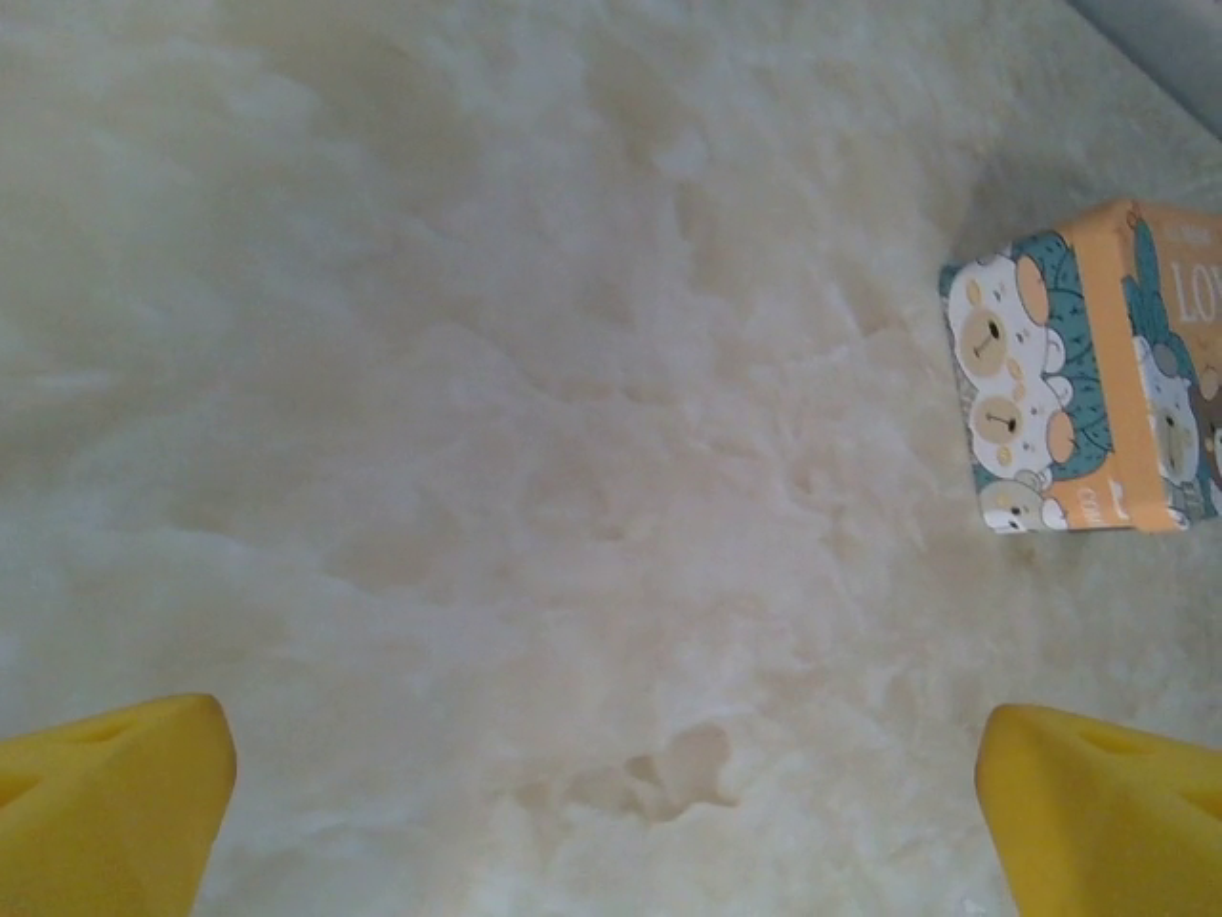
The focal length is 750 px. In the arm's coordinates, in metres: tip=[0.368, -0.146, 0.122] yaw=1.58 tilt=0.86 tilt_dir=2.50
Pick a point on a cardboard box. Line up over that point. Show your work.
Cardboard box: at (1089, 373)
Spot straight below the gripper: (346, 675)
Offset right in the picture ~ 0.260 m
Offset up in the picture ~ 0.107 m
Picture right, in the arm's axes = (cos(yaw), sin(yaw)) = (cos(1.58), sin(1.58)) = (-0.009, 1.000)
Picture up, in the arm's axes = (-sin(yaw), cos(yaw)) = (-1.000, -0.009)
Move = offset right * picture right + offset up * picture up = 0.260 * (-0.009, 1.000) + 0.107 * (-1.000, -0.009) = (-0.109, 0.259) m
New position = tip + move = (0.368, -0.146) + (-0.109, 0.259) = (0.259, 0.113) m
Length of the move = sqrt((-0.109)**2 + 0.259**2) = 0.281 m
Lined up to begin with (within 0.02 m)? 0.281 >= 0.02, so no
